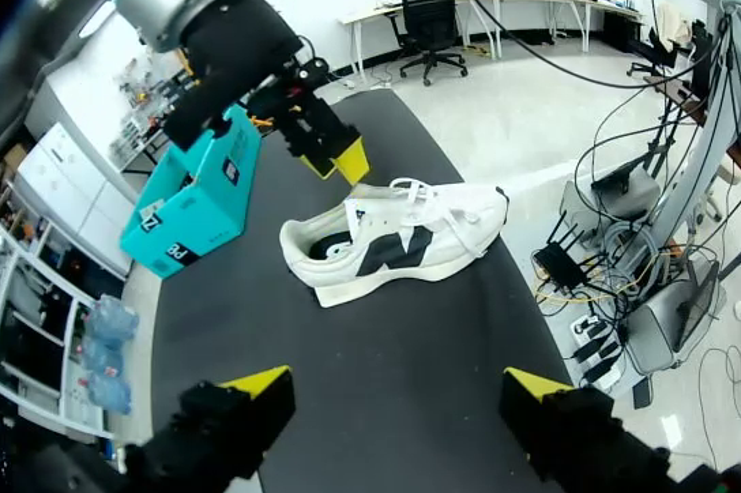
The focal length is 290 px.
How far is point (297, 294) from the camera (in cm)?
40.9
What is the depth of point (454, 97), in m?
1.923
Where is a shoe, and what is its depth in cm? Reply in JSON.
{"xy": [401, 237], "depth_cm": 32.2}
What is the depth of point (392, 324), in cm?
35.1
